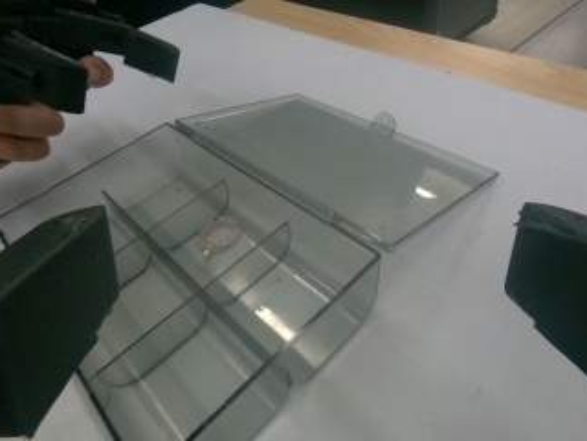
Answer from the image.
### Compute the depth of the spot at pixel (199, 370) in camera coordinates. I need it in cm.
around 19.3 centimeters

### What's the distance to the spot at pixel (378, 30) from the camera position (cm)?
around 48.5 centimeters

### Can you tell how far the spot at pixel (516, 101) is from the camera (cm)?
around 31.6 centimeters

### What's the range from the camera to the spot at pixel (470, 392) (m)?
around 0.174 meters

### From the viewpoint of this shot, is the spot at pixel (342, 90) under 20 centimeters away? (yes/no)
no

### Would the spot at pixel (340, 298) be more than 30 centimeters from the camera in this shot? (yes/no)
no

